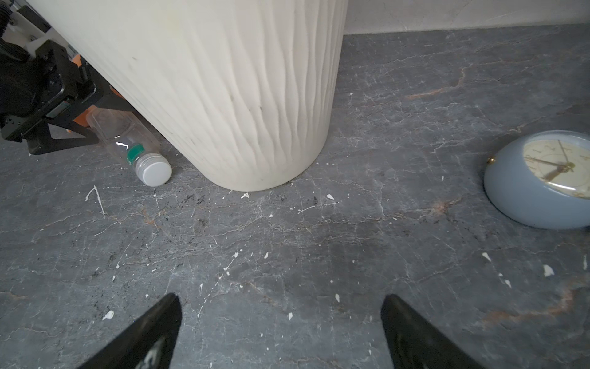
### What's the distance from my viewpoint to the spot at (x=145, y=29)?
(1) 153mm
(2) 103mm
2

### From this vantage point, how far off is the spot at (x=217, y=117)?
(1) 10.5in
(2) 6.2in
2

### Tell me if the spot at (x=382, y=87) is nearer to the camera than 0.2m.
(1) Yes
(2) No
2

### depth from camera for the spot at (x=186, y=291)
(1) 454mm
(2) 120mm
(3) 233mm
3

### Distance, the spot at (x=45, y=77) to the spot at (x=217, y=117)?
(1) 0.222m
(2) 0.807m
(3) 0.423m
1

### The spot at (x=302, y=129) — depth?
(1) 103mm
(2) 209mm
2

